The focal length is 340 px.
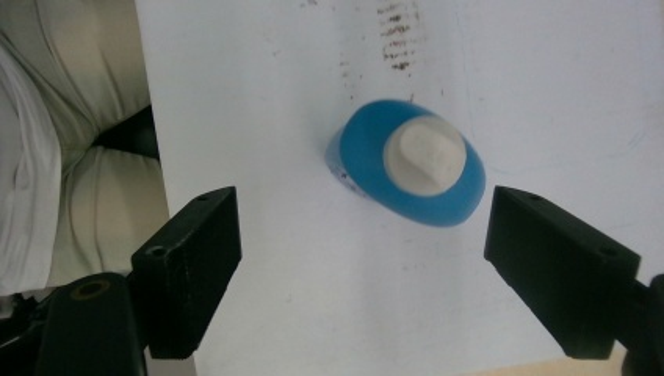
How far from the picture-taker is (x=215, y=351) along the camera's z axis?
1.071 feet

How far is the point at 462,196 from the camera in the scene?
6.83 inches

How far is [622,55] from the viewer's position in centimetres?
33.3

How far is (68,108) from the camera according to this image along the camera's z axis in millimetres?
433

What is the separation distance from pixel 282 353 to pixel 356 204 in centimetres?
16.2

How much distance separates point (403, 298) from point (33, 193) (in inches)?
16.90

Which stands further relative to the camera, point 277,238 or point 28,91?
point 28,91

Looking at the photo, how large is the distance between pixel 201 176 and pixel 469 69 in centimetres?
27.5

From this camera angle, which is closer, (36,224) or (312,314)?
(312,314)

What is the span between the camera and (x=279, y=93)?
320 millimetres

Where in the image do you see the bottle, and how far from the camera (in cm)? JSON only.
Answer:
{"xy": [407, 168], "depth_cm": 14.4}

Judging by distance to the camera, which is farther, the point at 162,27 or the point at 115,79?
the point at 115,79

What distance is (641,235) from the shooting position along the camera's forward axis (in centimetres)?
34.3

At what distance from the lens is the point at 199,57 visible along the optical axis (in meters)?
0.315

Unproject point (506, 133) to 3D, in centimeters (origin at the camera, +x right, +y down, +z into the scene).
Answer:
(17.1, -5.3, 33.1)

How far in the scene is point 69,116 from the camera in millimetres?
433

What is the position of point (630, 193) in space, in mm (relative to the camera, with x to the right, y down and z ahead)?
(301, 6, 340)

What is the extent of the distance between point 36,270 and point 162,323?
0.484m
